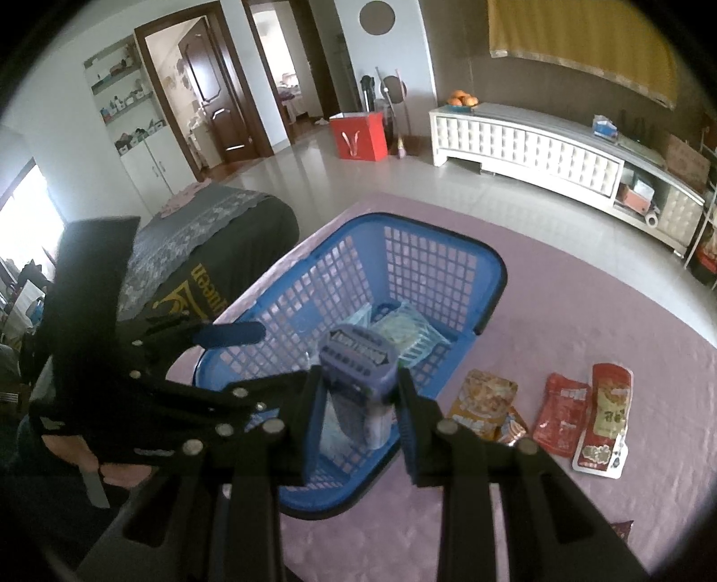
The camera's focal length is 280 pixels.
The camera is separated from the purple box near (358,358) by 90 mm.
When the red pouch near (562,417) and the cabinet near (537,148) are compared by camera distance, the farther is the cabinet.
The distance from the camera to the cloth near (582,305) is 293 mm.
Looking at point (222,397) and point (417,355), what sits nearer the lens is point (222,397).
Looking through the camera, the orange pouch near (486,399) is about 258 mm away.
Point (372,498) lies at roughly 218 mm from the camera.
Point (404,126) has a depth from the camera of 1730 mm.
